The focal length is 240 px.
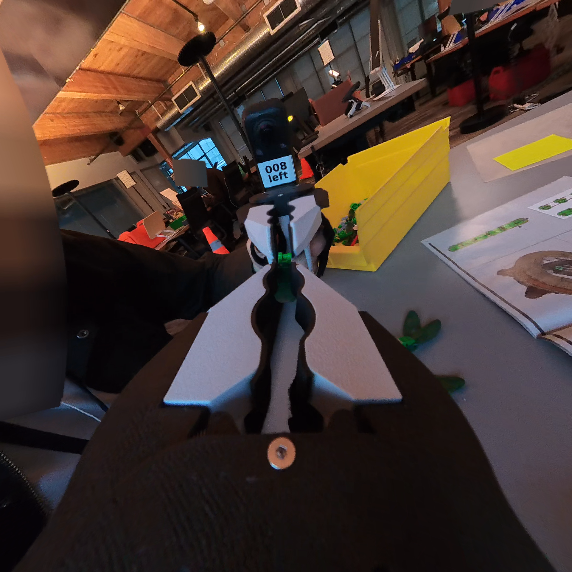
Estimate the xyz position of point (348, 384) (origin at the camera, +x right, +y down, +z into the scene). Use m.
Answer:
(0.018, 0.028, 0.068)

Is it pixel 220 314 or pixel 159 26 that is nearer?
pixel 220 314

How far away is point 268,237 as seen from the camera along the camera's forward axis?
0.168 meters

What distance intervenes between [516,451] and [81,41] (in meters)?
4.137

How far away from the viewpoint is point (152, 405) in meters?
0.063

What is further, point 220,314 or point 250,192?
point 250,192

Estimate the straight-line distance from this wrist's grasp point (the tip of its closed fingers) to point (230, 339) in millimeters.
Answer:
79

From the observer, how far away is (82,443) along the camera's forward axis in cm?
28.3

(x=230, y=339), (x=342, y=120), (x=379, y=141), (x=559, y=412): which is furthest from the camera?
(x=379, y=141)

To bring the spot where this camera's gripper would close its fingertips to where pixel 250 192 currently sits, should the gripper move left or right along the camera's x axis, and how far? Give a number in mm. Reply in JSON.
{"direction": "left", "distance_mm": 558}

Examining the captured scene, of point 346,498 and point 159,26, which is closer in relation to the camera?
point 346,498

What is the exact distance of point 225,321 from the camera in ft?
0.298

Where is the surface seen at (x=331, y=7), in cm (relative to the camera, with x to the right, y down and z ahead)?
(92.3, -567.0, 487.7)

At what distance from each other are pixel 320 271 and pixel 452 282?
14.6 cm

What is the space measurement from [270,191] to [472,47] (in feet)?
10.739

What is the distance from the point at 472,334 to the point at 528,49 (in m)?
4.227

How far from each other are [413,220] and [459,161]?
0.762 ft

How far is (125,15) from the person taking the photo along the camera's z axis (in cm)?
354.6

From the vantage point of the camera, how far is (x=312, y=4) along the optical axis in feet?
14.913

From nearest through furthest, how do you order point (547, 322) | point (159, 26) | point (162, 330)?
point (547, 322)
point (162, 330)
point (159, 26)

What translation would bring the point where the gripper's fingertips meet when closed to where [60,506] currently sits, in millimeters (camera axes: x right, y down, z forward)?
(-42, 56, -107)

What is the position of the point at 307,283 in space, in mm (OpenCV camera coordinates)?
(10, -1, 112)

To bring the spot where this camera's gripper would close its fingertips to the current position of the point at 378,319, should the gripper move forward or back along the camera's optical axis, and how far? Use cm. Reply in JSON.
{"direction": "forward", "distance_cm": 12.6}

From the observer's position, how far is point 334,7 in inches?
195.07

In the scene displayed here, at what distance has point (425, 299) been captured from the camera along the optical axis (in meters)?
0.266

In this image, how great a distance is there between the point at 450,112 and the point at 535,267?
450.1cm

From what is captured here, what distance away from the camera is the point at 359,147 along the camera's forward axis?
1515 mm
